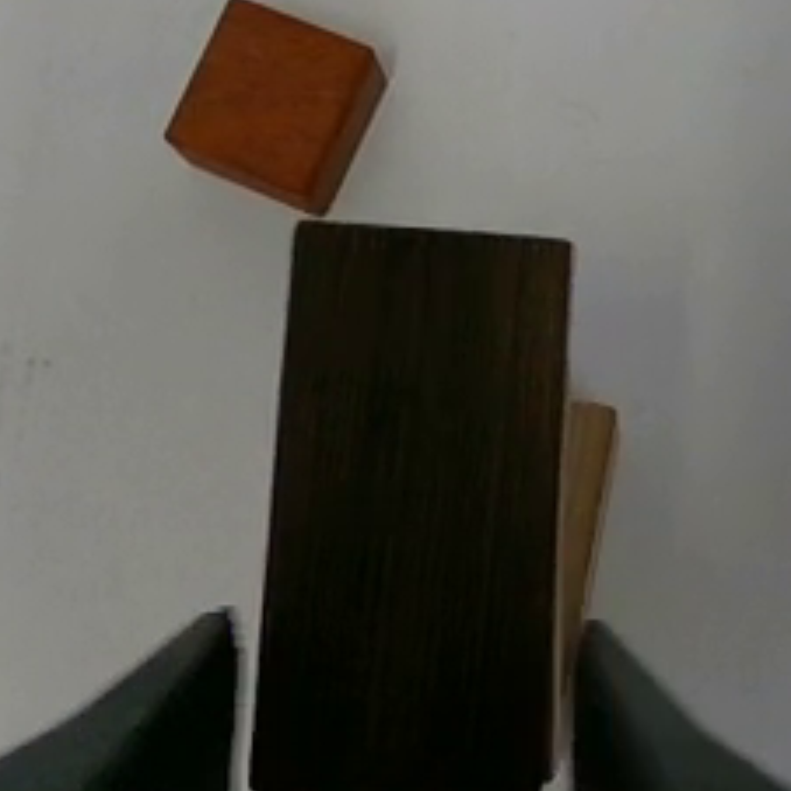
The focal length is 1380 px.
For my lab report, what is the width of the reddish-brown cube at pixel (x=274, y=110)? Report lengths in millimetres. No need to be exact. About 32 millimeters
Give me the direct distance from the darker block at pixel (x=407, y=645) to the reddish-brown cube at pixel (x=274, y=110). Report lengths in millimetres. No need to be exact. About 137 millimeters
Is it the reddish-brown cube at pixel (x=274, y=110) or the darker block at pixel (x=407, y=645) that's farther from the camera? The reddish-brown cube
